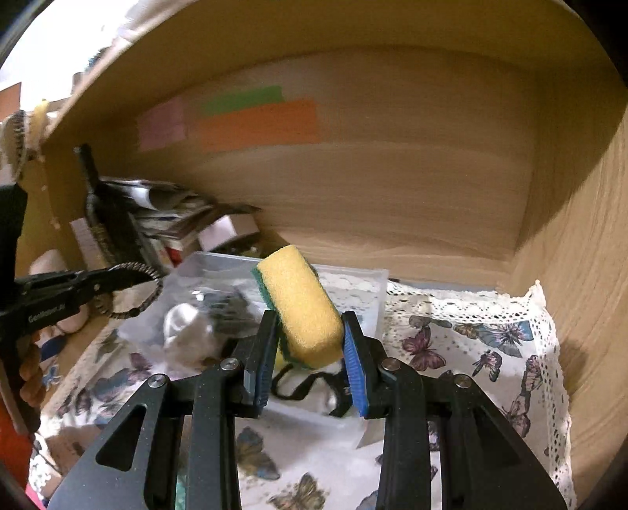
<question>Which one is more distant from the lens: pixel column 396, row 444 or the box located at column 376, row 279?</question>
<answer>The box located at column 376, row 279</answer>
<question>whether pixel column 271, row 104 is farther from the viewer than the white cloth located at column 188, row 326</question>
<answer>Yes</answer>
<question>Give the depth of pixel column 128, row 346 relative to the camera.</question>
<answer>0.256 metres</answer>
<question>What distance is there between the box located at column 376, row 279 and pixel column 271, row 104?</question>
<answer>0.274 metres</answer>
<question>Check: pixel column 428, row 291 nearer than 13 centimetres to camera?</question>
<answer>No</answer>
